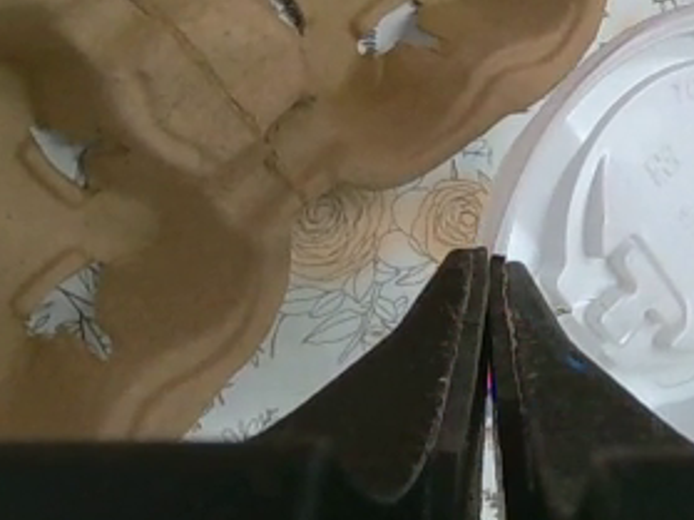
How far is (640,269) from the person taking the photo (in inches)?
6.60

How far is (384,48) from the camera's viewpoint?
26.8 cm

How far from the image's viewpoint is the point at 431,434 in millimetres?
82

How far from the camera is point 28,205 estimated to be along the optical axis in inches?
9.48

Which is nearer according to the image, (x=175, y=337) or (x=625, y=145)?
(x=625, y=145)

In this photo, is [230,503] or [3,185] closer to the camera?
[230,503]

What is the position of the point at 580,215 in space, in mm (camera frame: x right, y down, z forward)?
(39, -7, 157)

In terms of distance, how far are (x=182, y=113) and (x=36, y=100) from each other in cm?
4.3

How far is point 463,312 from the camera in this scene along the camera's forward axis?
11.6 centimetres

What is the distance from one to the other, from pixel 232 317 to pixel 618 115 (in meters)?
0.106

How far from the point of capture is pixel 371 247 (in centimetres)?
27.9

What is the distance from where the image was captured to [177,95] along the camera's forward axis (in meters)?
0.208

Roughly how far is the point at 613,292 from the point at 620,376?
18 mm

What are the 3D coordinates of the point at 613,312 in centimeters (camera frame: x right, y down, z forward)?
(4.7, 0.9, 16.8)

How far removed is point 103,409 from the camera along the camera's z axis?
0.223 m

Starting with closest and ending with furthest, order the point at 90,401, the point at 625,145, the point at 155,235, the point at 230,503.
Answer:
the point at 230,503
the point at 625,145
the point at 90,401
the point at 155,235

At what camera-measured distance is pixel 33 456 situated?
0.036 m

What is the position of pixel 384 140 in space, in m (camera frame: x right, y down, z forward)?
(0.009, -0.029, 0.233)

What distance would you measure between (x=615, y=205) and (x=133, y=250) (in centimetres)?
13.3

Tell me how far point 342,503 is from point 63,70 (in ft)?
0.635

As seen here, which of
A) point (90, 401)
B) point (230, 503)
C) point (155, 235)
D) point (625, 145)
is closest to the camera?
point (230, 503)

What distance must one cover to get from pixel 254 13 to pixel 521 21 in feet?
0.244

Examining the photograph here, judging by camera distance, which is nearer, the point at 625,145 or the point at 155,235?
the point at 625,145
